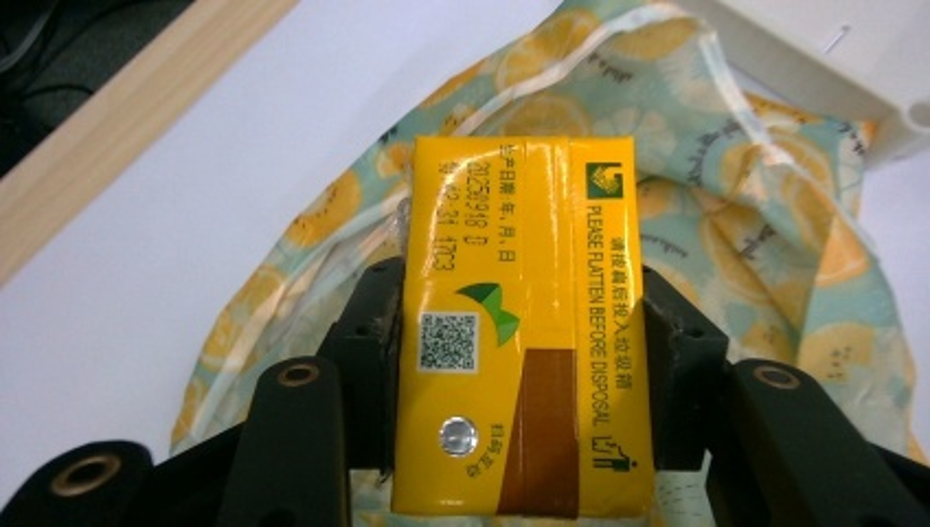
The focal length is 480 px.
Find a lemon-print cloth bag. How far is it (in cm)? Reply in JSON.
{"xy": [615, 71], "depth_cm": 21.9}
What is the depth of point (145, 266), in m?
0.27
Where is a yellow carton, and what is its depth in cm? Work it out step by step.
Pixel: (492, 400)
Edge pixels: (405, 324), (642, 328)
Size in the image = sqrt((642 - 405)**2 + (328 - 324)**2) = 237 px
True size ~ 4.1 cm
Distance from the camera = focal length * true size / size in the image = 480 * 4.1 / 237 = 8.3 cm
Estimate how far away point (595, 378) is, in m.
0.08
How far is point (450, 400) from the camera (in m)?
0.08
